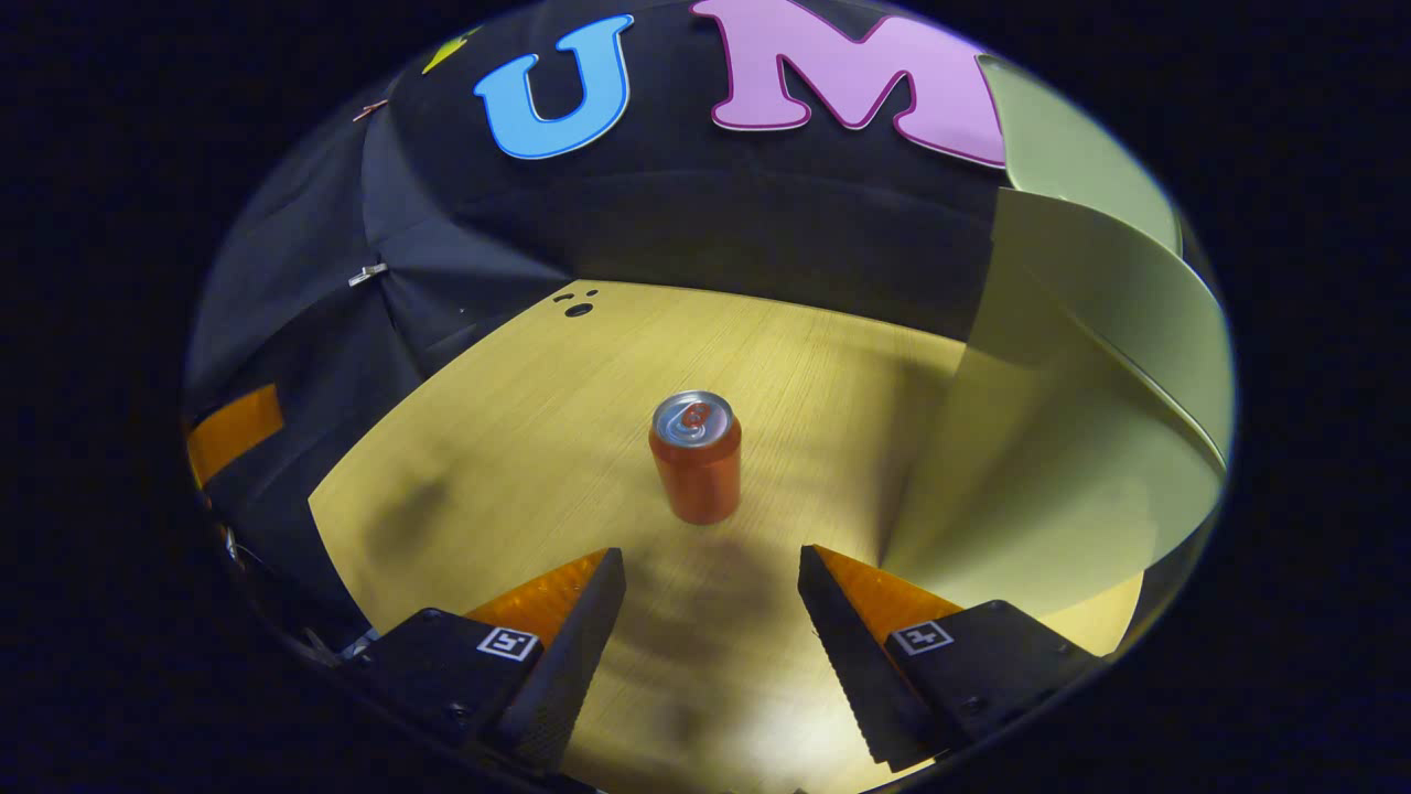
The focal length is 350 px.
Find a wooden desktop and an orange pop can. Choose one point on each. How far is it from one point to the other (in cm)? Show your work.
Wooden desktop: pixel (518, 441), depth ~ 38.2 cm
Orange pop can: pixel (695, 458), depth ~ 21.7 cm
Offset in the image plane ~ 21.8 cm
Depth offset = 38.2 - 21.7 = 16.5 cm
Distance = sqrt(offset in the image plane**2 + depth offset**2) = sqrt(21.8**2 + 16.5**2) = 27.3 cm
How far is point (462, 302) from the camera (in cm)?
67.0
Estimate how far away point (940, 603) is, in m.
0.079
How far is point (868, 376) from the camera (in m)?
0.410
